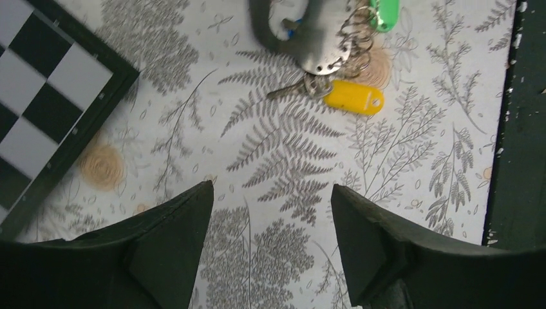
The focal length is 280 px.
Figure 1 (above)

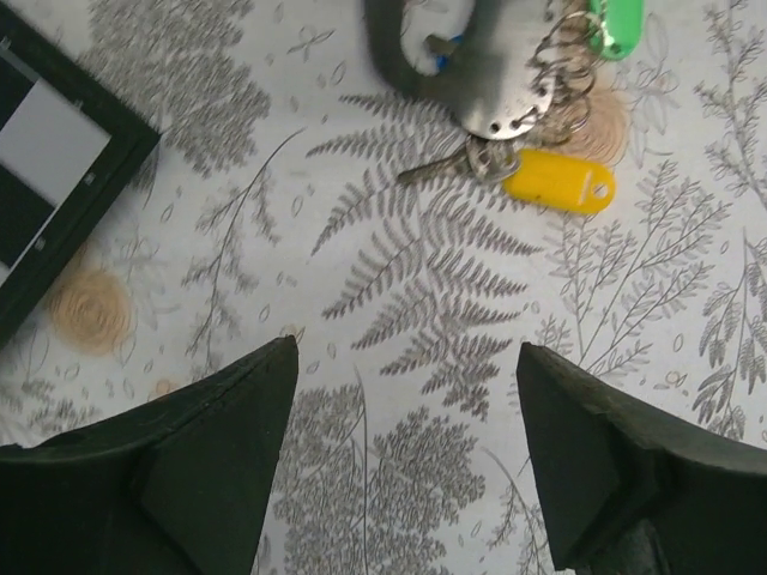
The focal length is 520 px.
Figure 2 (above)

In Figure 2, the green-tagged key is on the right.
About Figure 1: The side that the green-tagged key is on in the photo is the right.
